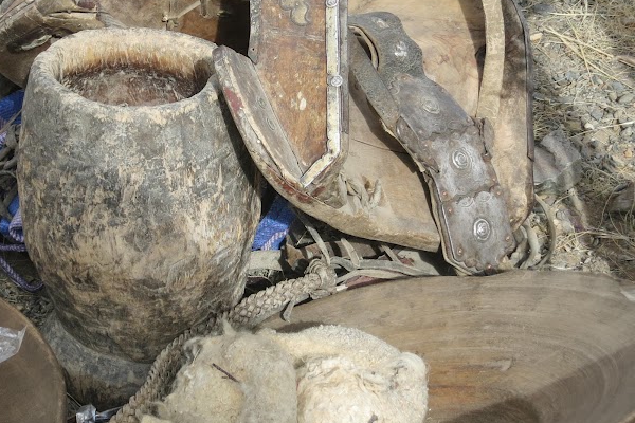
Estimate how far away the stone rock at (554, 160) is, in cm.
301.0
